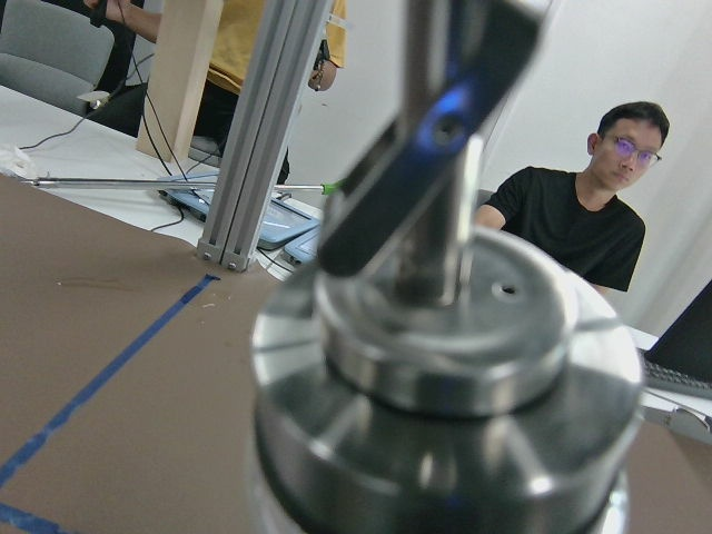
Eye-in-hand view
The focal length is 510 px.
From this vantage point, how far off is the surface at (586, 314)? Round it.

5 in

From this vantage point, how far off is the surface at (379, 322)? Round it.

4 in

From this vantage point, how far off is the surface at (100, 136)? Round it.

50 in

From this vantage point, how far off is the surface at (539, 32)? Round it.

3 in

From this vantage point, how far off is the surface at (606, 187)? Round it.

58 in

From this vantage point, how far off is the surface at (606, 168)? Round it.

56 in

